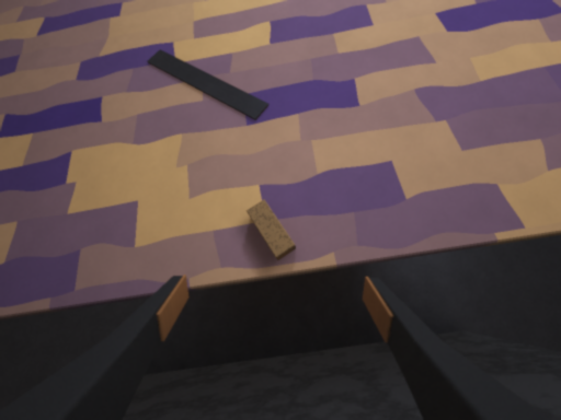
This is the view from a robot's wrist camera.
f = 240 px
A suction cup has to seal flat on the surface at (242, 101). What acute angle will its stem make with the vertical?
0 deg.
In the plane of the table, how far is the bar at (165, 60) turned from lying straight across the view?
36 deg.
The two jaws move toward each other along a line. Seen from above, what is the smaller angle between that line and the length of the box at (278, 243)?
57 deg.
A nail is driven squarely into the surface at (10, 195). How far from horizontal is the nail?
90 deg.
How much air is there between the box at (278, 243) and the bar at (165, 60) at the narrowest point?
128 mm.
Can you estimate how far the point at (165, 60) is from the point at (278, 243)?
356 mm.
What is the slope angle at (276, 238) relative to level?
0 deg.
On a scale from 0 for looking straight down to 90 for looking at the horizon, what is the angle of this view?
21 deg.
